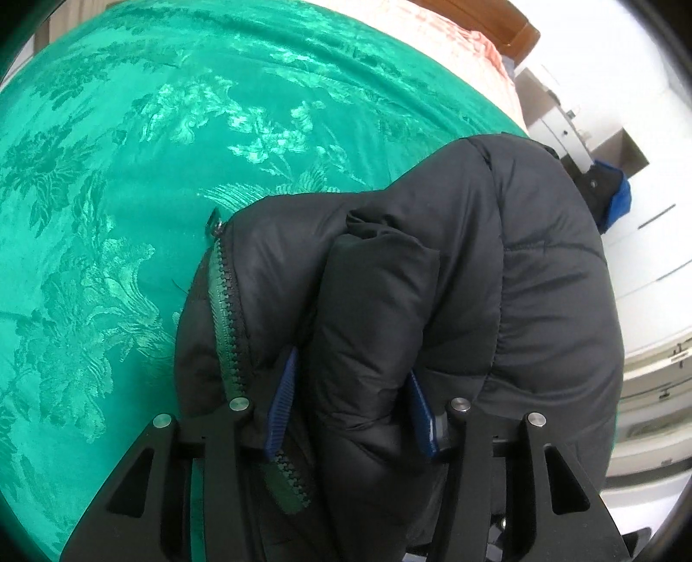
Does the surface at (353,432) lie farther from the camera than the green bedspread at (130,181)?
No.
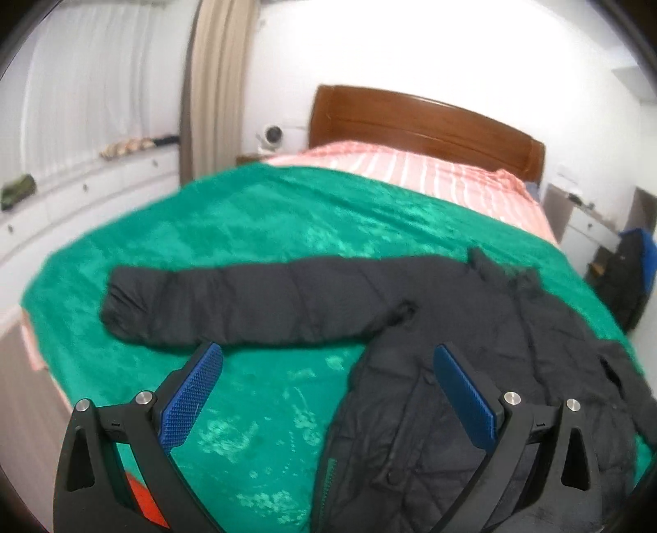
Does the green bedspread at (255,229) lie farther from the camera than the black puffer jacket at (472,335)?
Yes.
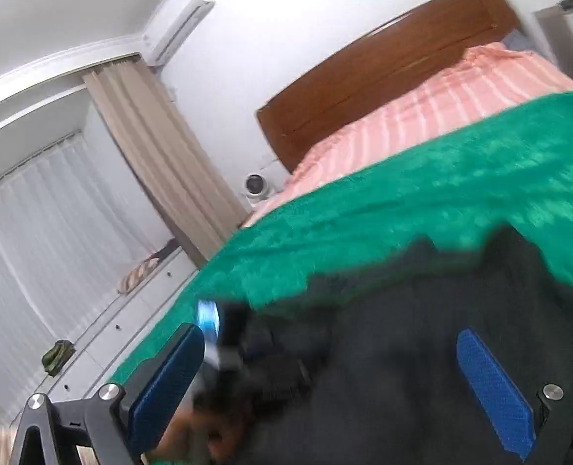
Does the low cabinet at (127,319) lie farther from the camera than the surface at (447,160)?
Yes.
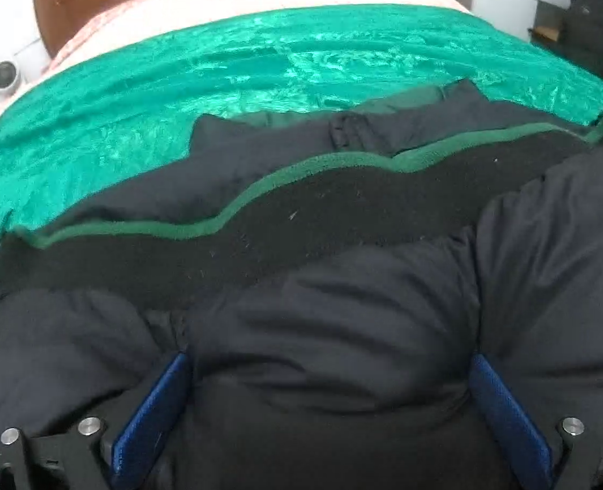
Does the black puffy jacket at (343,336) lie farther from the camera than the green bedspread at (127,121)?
No.
